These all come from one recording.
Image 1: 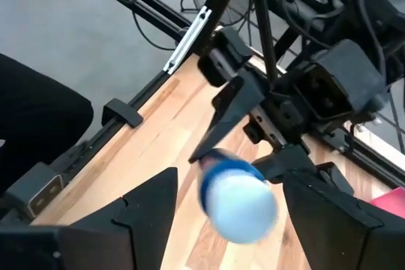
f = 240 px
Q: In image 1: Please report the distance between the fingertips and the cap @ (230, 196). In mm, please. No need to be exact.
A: 17
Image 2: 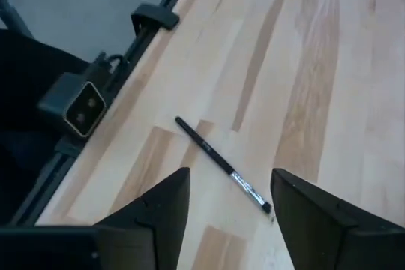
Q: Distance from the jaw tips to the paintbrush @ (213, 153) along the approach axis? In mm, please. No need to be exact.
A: 130
